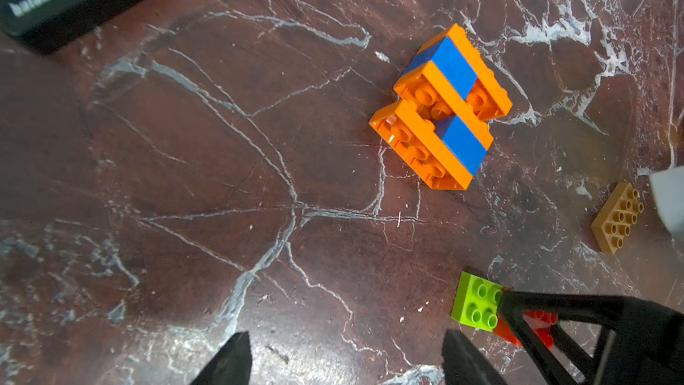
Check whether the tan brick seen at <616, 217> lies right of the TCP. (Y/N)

Y

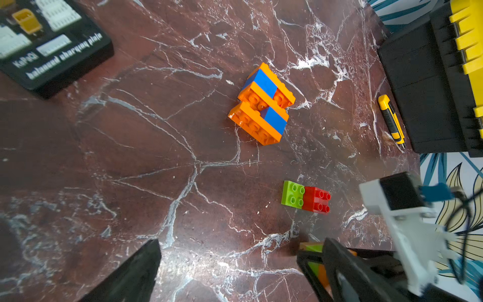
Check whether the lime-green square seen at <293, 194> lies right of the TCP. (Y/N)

Y

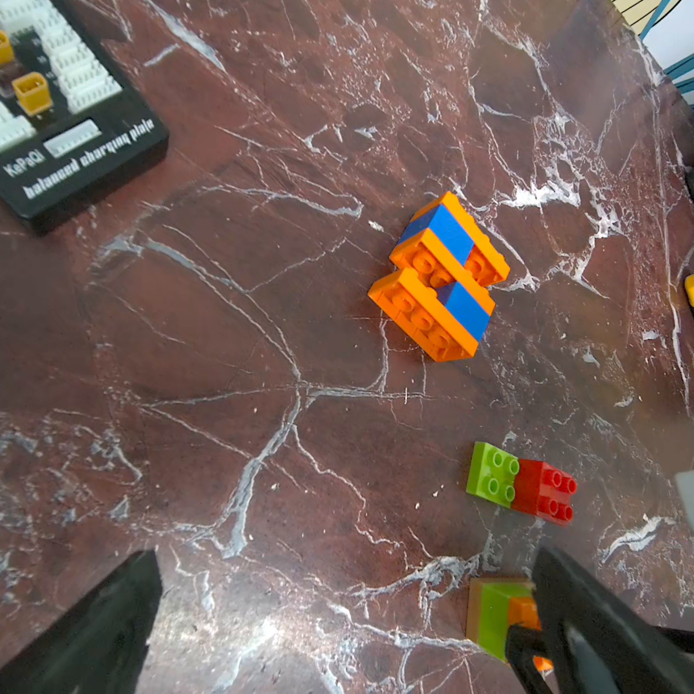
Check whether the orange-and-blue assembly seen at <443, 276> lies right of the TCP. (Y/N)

Y

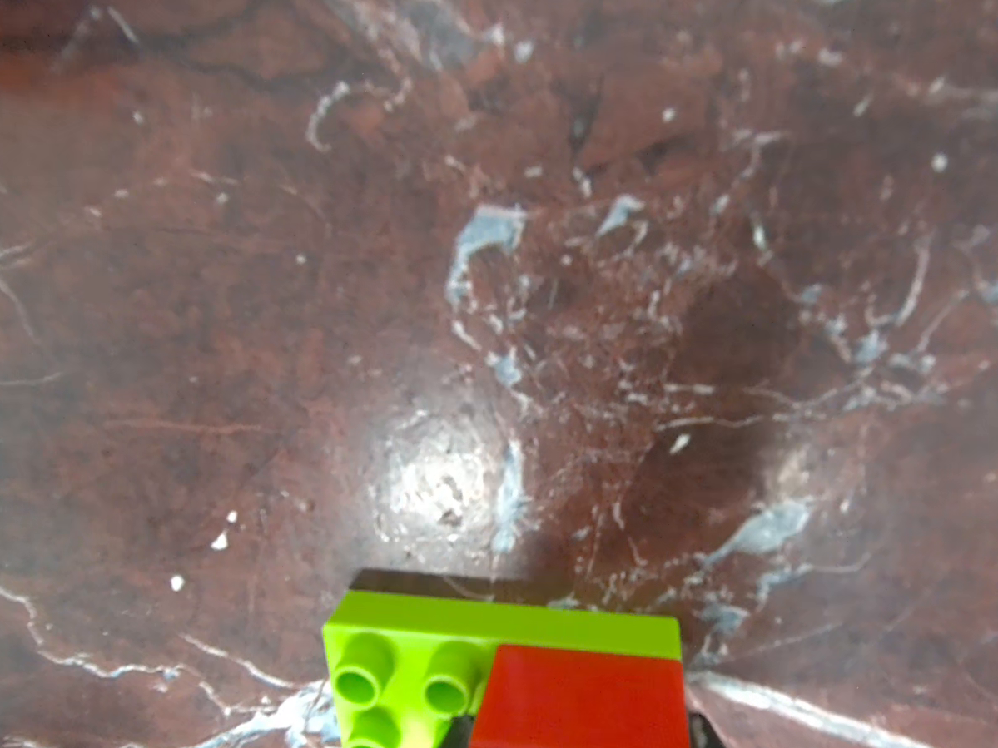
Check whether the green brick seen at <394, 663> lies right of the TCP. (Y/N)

N

